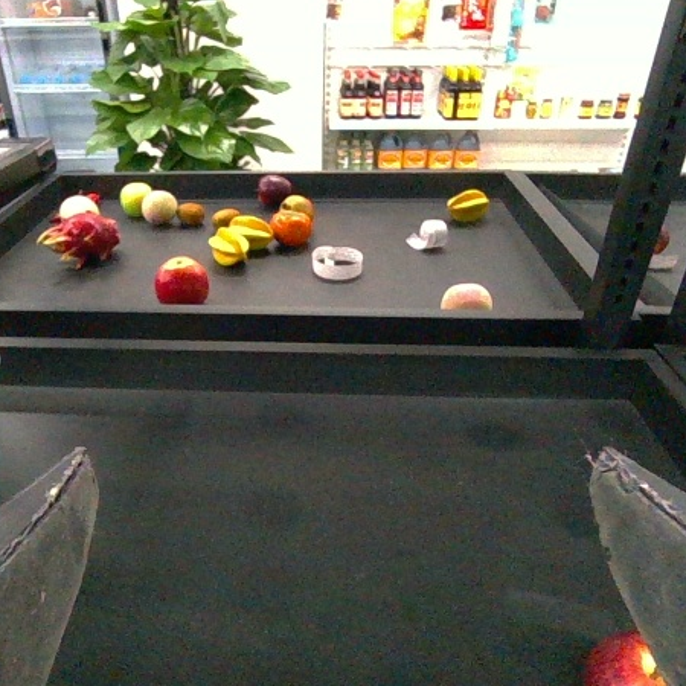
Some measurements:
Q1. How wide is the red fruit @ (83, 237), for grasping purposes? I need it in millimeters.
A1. 93 mm.

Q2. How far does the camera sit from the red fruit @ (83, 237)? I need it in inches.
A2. 47.5 in.

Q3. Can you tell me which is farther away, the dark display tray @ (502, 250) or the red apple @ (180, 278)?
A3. The dark display tray.

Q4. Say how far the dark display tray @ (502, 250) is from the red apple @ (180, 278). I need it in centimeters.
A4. 64.4 cm.

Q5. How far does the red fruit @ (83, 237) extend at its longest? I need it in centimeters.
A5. 13.2 cm.

